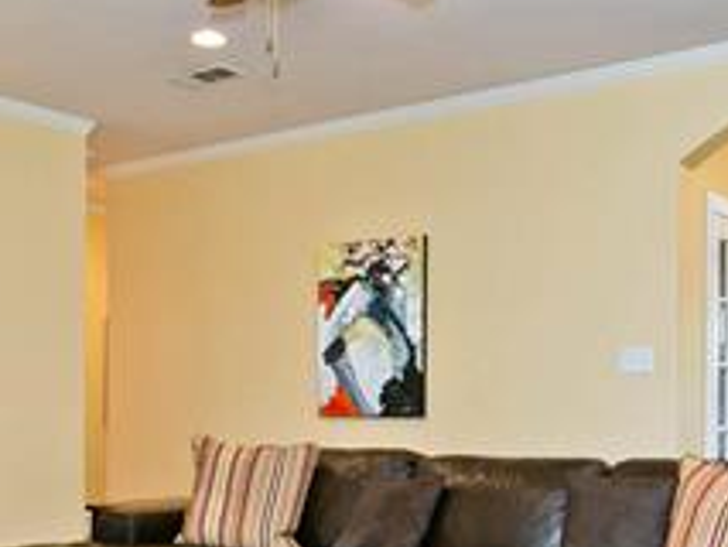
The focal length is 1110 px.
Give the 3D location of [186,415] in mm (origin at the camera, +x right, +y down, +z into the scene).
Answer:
(-1184, 955, 7307)

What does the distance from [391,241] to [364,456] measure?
76.0 inches

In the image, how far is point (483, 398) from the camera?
5983mm

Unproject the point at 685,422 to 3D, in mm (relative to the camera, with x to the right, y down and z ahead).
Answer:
(1569, 733, 5347)

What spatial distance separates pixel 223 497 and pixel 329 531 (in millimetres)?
464

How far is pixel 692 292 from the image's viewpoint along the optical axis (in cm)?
547

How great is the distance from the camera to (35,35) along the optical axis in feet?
17.2

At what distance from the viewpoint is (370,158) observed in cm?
661

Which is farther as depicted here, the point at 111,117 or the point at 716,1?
the point at 111,117

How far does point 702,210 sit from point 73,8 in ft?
10.4

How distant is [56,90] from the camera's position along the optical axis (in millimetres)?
6123

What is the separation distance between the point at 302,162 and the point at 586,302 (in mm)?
2144

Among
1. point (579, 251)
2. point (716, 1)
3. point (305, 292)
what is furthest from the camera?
point (305, 292)

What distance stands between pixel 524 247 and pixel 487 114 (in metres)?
0.78

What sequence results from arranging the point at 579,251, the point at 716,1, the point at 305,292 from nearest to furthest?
the point at 716,1
the point at 579,251
the point at 305,292

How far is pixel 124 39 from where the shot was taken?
17.3 feet

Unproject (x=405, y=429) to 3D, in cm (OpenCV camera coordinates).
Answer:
(24, 90, 628)

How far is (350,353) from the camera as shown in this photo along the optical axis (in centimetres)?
653

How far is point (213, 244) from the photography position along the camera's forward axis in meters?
7.32

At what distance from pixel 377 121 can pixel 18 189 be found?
82.5 inches

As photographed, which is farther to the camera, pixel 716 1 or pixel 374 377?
pixel 374 377

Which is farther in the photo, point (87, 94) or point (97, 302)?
point (97, 302)

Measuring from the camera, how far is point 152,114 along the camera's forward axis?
658cm
